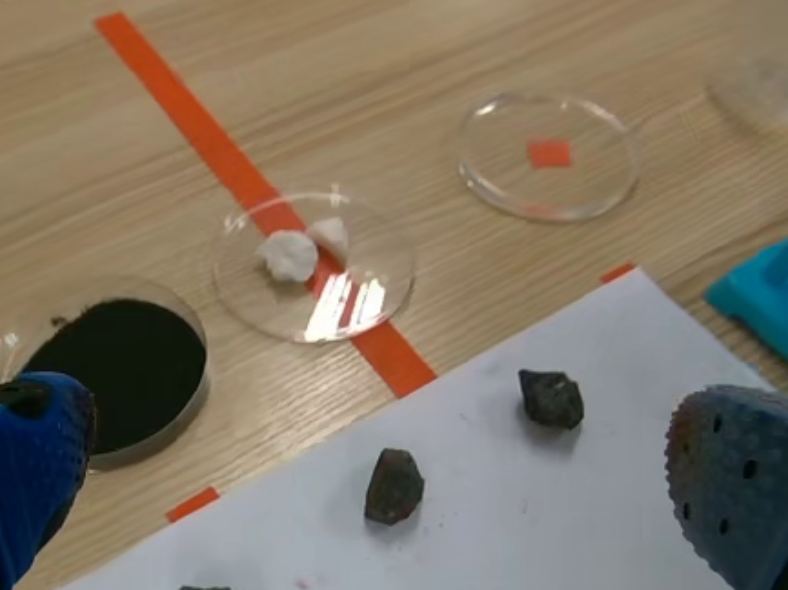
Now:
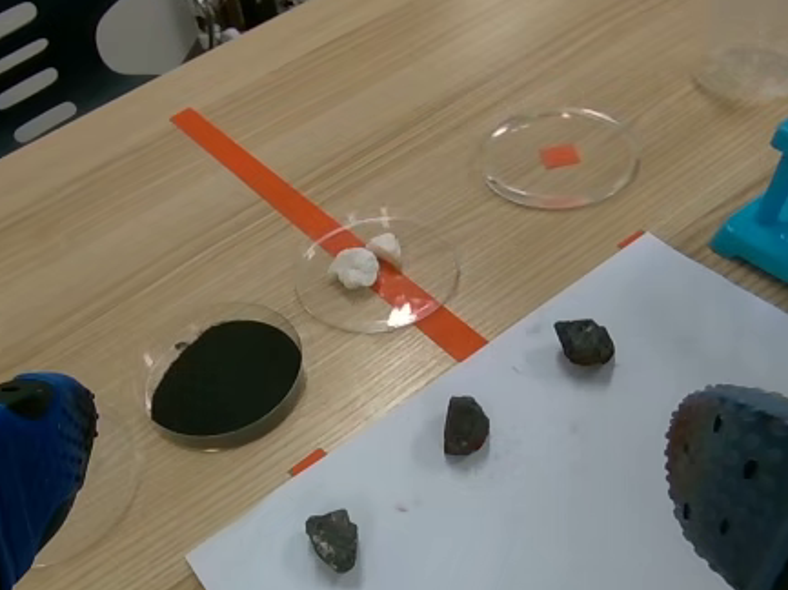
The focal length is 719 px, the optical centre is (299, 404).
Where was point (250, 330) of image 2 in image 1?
[147, 315]
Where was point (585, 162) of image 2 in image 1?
[576, 167]
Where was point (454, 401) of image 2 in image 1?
[385, 455]
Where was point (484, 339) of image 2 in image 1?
[433, 373]
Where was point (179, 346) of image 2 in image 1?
[56, 323]
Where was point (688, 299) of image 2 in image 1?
[674, 359]
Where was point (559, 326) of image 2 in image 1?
[524, 376]
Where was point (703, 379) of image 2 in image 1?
hidden
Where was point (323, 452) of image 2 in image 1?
[214, 493]
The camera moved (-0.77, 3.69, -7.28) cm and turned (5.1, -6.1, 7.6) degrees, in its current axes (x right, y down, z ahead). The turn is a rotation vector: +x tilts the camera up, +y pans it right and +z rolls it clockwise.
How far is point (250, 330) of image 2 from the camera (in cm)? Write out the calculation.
Match in image 1: (147, 315)
Lens distortion: small
Without the rotation = (147, 315) rotated by (-5.1, 6.1, -7.6) degrees = (220, 396)
Parallax in y = 396 - 330 = 66 px
Pixels from centre = 396 - 404 = -8 px
Depth = (focal length * move down - pixels from centre * move ahead) / parallax = (719 * 3.69 - (-8) * (-7.28)) / 66 = (2653.11 - 58.24) / 66 = 2594.87 / 66 = 39.3 cm
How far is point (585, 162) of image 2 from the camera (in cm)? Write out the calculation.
Match in image 1: (576, 167)
Lens distortion: small
Without the rotation = (576, 167) rotated by (-5.1, 6.1, -7.6) degrees = (628, 187)
Parallax in x = 628 - 585 = 43 px
Pixels from centre = 628 - 299 = 329 px
Depth = (focal length * move right - pixels from centre * move ahead) / parallax = (719 * (-0.77) - 329 * (-7.28)) / 43 = (-553.63 - (-2395.12)) / 43 = 1841.49 / 43 = 42.8 cm
